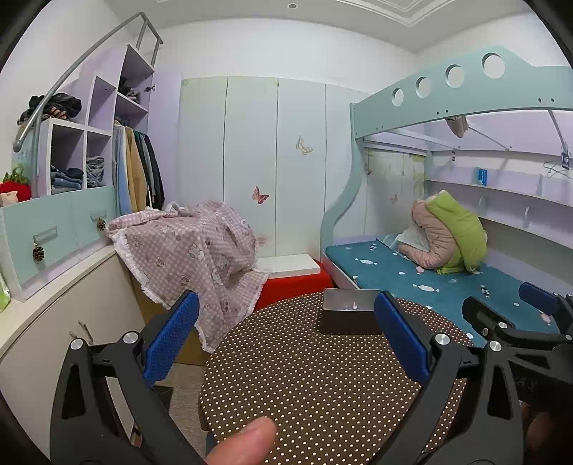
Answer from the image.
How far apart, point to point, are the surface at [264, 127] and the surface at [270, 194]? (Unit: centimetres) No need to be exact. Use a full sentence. From the surface at [264, 127] to the surface at [270, 194] it is 52 centimetres.
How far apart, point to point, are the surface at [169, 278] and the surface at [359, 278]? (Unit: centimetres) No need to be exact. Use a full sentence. From the surface at [169, 278] to the surface at [359, 278] it is 105 centimetres.
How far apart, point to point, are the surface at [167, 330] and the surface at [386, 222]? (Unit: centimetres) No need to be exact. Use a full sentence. From the surface at [167, 330] to the surface at [386, 222] it is 208 centimetres.
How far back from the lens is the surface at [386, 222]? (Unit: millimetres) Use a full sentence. The surface at [386, 222] lies at roughly 1909 millimetres from the camera.
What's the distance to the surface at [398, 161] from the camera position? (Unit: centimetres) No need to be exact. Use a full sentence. From the lens, the surface at [398, 161] is about 179 centimetres away.
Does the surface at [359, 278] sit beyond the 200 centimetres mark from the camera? no
